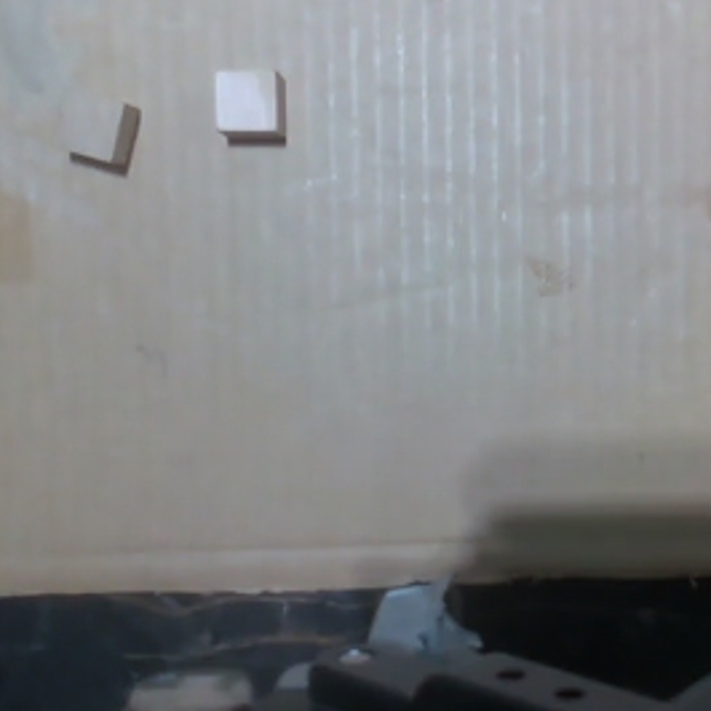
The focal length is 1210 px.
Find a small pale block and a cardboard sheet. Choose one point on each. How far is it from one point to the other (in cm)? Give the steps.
Small pale block: pixel (249, 89), depth ≈ 39.2 cm
Cardboard sheet: pixel (557, 324), depth ≈ 41.4 cm
Offset across the image ≈ 12.7 cm
Depth offset = 41.4 - 39.2 = 2.2 cm
Total distance = sqrt(offset across the image^2 + depth offset^2) = sqrt(12.7^2 + 2.2^2) = 12.9 cm
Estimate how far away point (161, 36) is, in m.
0.41
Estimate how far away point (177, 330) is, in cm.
41.1
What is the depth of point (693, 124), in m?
0.42
